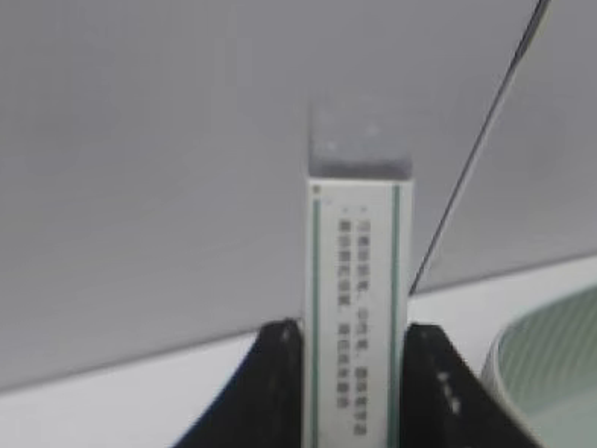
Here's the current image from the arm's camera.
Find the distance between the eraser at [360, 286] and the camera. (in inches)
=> 4.2
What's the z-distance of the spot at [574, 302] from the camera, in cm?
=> 38.8
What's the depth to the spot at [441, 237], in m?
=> 0.442
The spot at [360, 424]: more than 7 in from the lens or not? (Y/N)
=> N
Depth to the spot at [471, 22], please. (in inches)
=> 12.8
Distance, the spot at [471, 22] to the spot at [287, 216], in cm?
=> 12.7
